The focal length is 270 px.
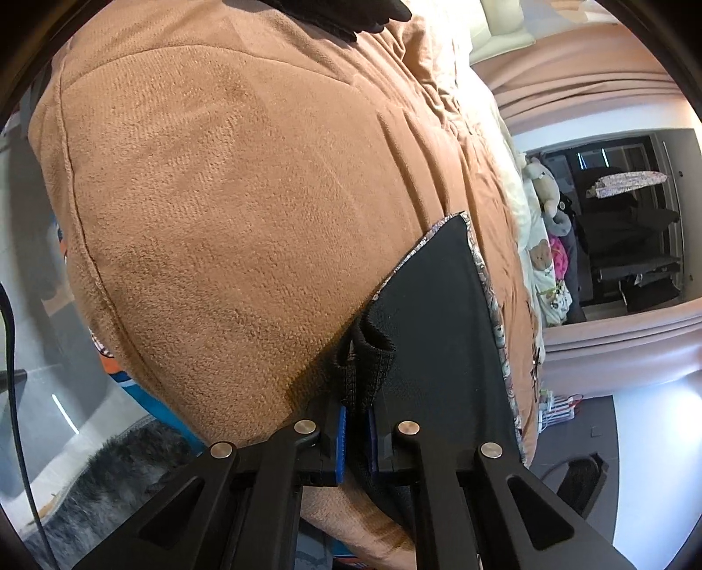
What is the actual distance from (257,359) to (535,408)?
1061 millimetres

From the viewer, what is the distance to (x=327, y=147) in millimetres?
145

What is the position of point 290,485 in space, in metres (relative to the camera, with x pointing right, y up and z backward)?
(-0.015, -0.045, -0.054)

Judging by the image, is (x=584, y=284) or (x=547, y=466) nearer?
(x=547, y=466)

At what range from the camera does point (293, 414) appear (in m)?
0.102

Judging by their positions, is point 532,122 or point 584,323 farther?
point 584,323

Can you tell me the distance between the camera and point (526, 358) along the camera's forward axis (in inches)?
25.66

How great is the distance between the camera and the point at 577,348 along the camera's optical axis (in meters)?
1.309

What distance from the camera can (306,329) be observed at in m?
0.114

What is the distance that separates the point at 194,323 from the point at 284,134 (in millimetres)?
105

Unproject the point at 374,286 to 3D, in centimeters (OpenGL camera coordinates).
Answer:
(1.3, 1.0, -15.7)

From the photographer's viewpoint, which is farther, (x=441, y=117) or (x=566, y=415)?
(x=566, y=415)

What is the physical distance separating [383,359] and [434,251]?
154 millimetres

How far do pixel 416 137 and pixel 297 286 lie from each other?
0.927 ft

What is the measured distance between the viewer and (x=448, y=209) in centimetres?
30.6

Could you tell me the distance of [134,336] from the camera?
6.6 centimetres

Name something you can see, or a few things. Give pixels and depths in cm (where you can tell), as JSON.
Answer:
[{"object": "grey rug", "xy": [114, 482]}, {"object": "pants", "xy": [438, 315], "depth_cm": 20.1}, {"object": "dark doorway", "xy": [627, 219]}]

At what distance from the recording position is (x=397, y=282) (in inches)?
6.57
